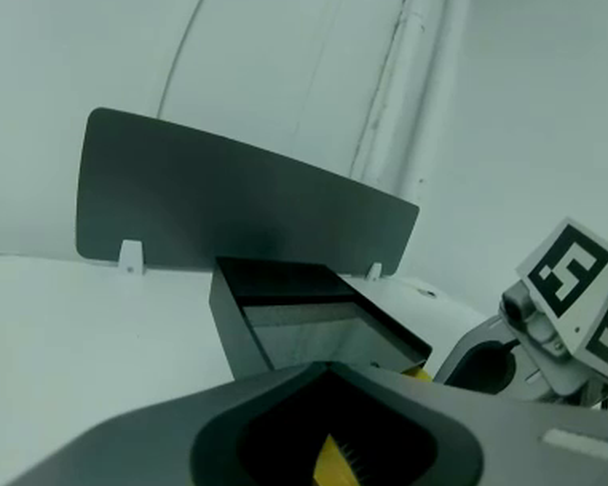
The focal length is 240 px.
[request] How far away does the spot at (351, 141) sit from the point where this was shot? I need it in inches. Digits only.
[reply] 25.6
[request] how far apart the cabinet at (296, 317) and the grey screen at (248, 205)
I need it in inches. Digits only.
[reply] 9.4
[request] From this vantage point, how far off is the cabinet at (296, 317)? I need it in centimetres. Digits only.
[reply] 28.4
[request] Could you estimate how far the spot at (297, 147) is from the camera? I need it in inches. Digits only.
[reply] 22.8
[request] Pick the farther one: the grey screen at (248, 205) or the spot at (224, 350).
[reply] grey screen at (248, 205)
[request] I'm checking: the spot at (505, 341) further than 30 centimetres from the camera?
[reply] No.
